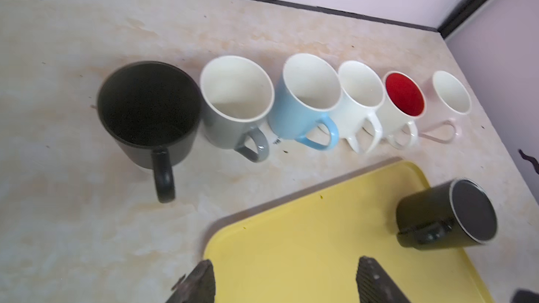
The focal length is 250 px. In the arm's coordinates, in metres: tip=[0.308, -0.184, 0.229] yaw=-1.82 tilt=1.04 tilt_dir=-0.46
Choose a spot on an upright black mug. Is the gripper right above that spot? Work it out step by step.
Upright black mug: at (149, 108)
Going straight down, the gripper lands at: (217, 286)
Offset right in the picture ≈ -0.105 m
Offset up in the picture ≈ 0.167 m
Picture right, in the arm's axes = (cos(yaw), sin(yaw)) = (cos(-1.82), sin(-1.82)) = (-0.247, -0.969)
Picture up, in the arm's axes = (-sin(yaw), cos(yaw)) = (0.969, -0.247)
Move = offset right · picture right + offset up · picture up = -0.105 · (-0.247, -0.969) + 0.167 · (0.969, -0.247) = (0.188, 0.060) m
Goal = tip + move = (0.308, -0.184) + (0.188, 0.060) = (0.496, -0.124) m
Distance to move = √(0.188² + 0.060²) = 0.197 m
Lined up (within 0.02 m)? 0.197 ≥ 0.02, so no
